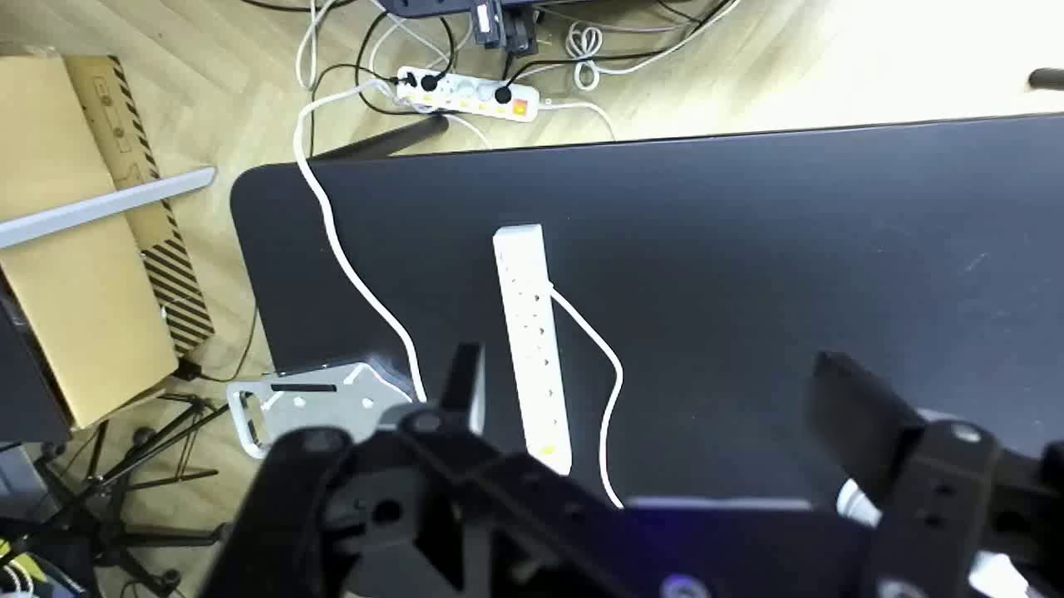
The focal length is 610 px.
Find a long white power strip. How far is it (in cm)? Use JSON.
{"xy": [519, 239], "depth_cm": 67.5}
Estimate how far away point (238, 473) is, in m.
1.921
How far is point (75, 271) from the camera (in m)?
1.350
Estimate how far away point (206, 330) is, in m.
1.715
